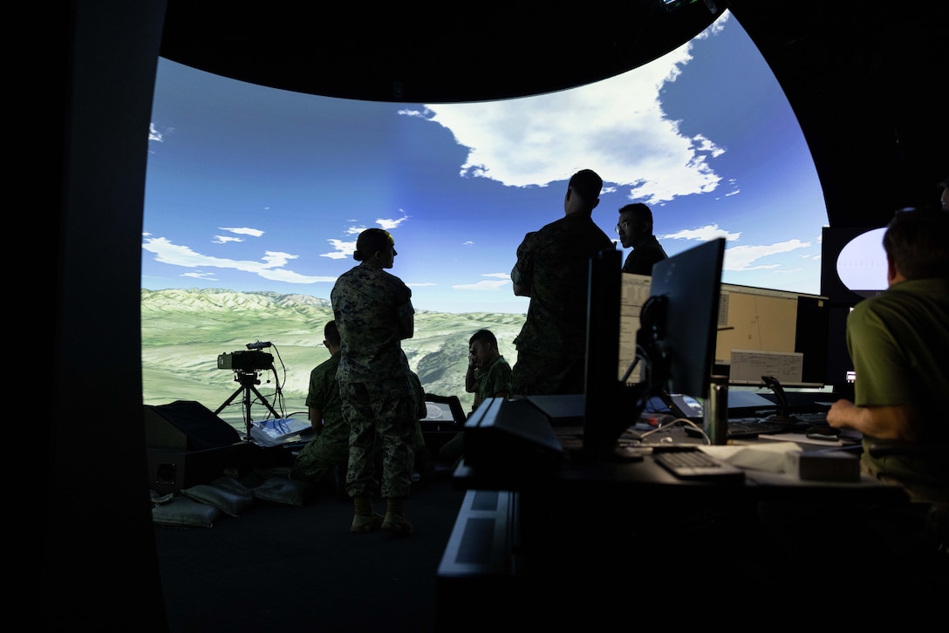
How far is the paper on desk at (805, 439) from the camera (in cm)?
137.9
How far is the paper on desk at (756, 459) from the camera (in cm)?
95.8
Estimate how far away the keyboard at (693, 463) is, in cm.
90.1
